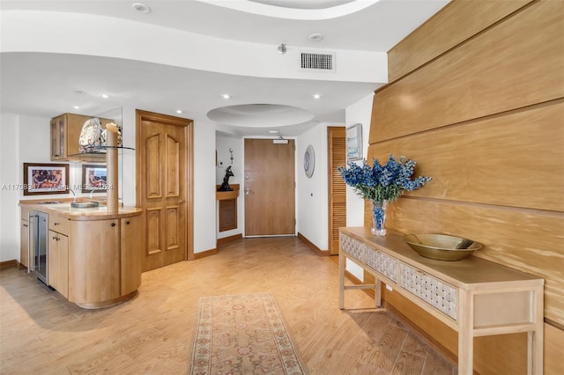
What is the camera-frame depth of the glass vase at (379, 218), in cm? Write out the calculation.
Edges: (379, 201), (379, 236)
Physical size parallel to the image plane ≈ 28.6 cm
Size in pixels = 236 - 201 = 35 px
Focal length ≈ 280 px
Depth = focal length × physical size / size in pixels = 280 × 28.6 / 35 = 228.8 cm
